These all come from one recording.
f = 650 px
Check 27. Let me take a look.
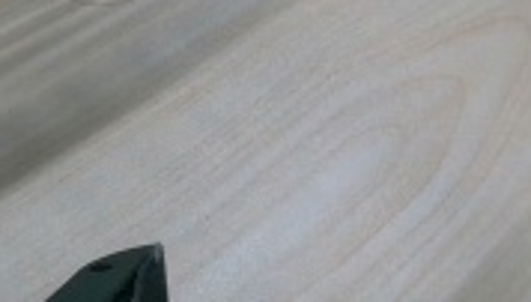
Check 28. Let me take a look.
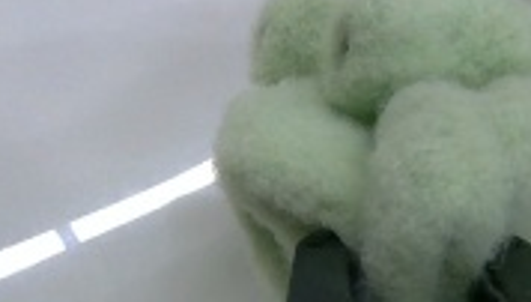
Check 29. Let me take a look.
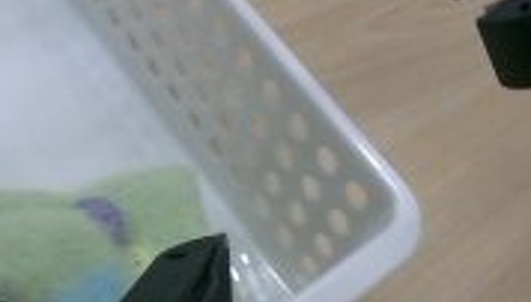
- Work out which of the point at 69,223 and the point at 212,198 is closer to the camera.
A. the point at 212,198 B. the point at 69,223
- B
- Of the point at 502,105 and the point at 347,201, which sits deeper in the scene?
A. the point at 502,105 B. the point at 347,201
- A
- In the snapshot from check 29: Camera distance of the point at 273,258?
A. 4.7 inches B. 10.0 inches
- B
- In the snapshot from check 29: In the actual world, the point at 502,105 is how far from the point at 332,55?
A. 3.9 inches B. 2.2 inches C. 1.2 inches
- A
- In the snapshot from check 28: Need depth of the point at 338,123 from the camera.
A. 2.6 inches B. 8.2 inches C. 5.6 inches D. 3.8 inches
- D
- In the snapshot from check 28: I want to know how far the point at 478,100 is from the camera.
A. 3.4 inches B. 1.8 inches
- A
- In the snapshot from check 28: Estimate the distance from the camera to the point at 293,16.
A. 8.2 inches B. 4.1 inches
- B
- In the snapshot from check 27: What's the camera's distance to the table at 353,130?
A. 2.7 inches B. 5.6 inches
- B
